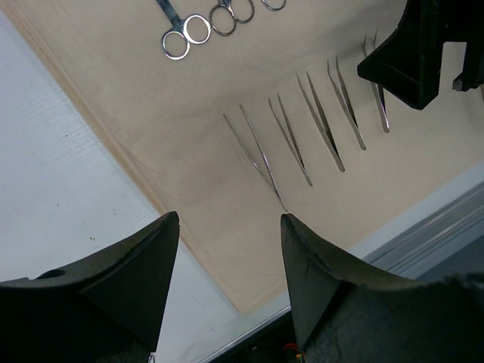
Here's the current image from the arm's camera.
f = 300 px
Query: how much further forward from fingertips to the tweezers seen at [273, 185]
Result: 6 inches
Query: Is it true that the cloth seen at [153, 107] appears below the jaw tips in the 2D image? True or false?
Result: false
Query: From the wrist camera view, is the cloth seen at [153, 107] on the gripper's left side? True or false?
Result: true
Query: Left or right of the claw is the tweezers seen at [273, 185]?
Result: right
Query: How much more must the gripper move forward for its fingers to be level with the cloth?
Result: 7 inches
